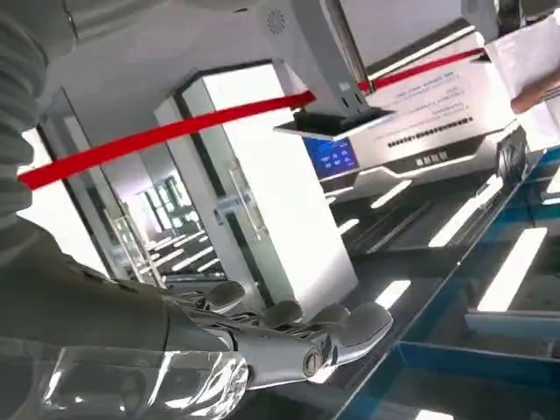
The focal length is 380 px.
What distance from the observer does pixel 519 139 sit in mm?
4721

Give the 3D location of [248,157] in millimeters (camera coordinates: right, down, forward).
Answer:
(-290, -489, 3572)

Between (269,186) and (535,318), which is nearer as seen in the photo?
(535,318)

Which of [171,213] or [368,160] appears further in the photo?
[368,160]

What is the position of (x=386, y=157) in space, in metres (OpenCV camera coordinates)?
(1.746, -0.855, 6.188)

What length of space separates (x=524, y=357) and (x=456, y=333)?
54.3cm

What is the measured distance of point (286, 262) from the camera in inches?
142.08

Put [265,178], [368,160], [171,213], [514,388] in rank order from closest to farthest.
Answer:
[514,388] < [265,178] < [171,213] < [368,160]

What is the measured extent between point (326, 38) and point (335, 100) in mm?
273

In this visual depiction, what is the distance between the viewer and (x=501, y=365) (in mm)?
2107

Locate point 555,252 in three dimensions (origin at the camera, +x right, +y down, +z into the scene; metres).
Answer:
(2.355, 0.363, 3.160)

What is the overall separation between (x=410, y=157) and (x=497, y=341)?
13.385ft

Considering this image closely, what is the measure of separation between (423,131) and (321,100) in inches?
191.18

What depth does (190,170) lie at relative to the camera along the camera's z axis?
13.637 ft

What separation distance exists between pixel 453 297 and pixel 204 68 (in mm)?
2840

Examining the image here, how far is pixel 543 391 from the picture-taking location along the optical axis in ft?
6.575

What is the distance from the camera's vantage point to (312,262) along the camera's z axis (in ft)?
12.432

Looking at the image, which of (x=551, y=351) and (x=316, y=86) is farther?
(x=551, y=351)

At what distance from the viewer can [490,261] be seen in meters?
3.332

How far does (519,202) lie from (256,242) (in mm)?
2822

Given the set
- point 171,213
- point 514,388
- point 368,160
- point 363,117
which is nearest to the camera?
point 363,117

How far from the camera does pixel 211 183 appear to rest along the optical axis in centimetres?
397.2

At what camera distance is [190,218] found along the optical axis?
4.620m
